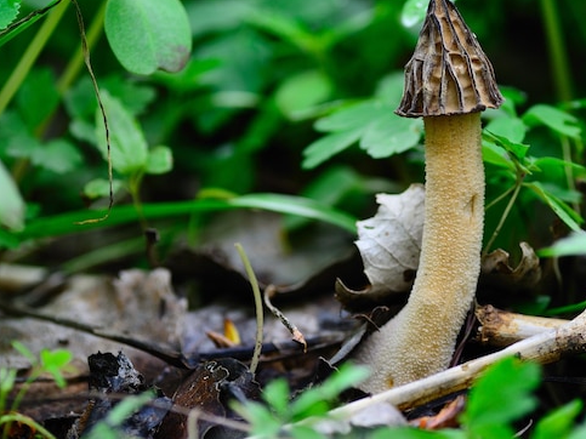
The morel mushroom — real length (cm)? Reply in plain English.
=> Tip to tip, the morel mushroom measures about 10.0 cm.
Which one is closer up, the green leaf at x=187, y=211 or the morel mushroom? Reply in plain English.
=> From the camera's viewpoint, the closer of the green leaf at x=187, y=211 and the morel mushroom is the morel mushroom.
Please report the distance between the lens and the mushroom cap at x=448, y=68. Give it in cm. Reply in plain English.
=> The mushroom cap at x=448, y=68 has a depth from the camera of 30.0 cm.
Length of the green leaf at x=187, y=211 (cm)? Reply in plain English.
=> From one end to the other, the green leaf at x=187, y=211 is roughly 11.2 cm.
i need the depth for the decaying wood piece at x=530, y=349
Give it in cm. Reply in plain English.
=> The photo places the decaying wood piece at x=530, y=349 at a depth of 30.2 cm.
